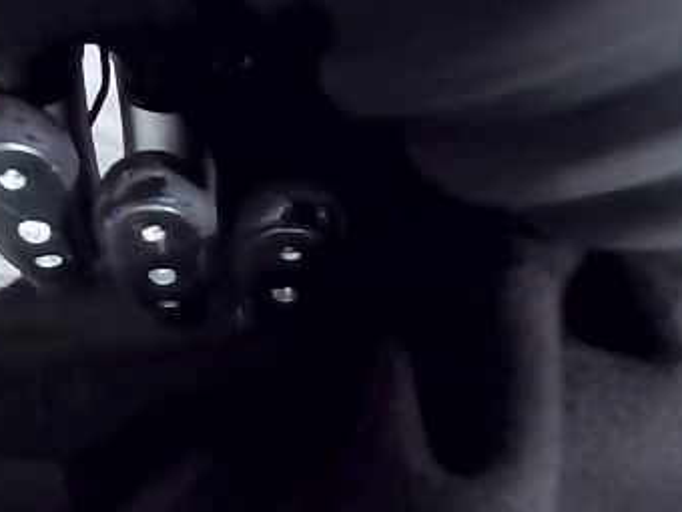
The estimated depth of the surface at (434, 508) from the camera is 6.6 centimeters.
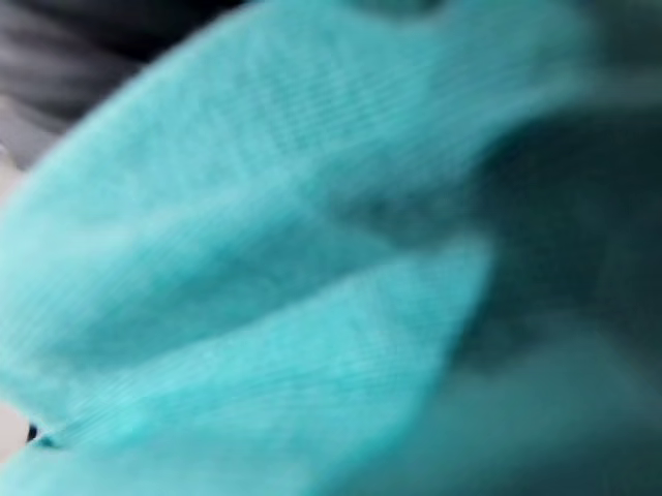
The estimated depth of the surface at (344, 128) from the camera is 3.7 centimeters.
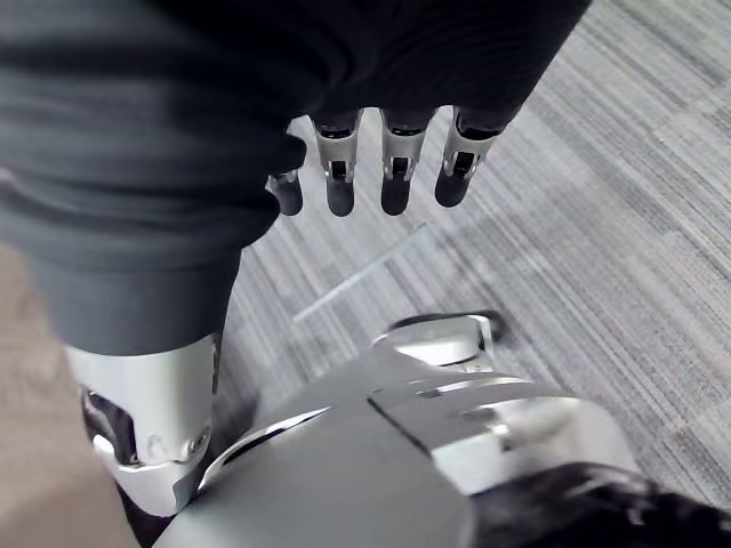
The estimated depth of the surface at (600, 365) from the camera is 49.2 centimeters.
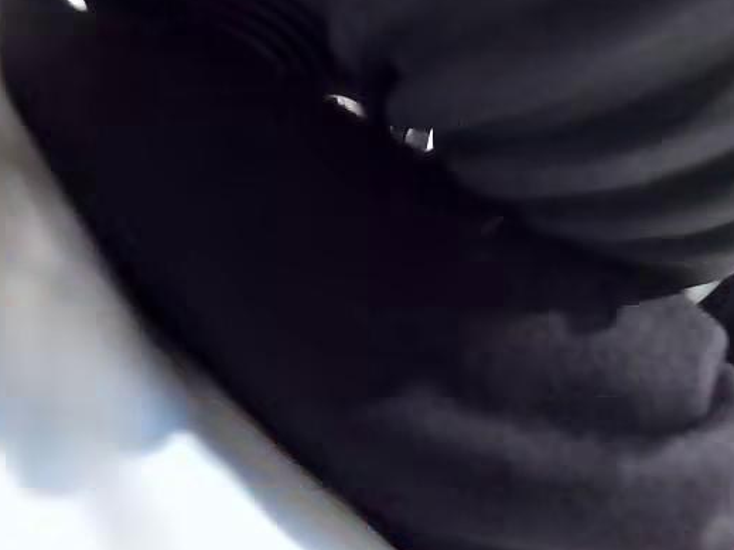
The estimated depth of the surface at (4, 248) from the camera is 10.9 centimeters.
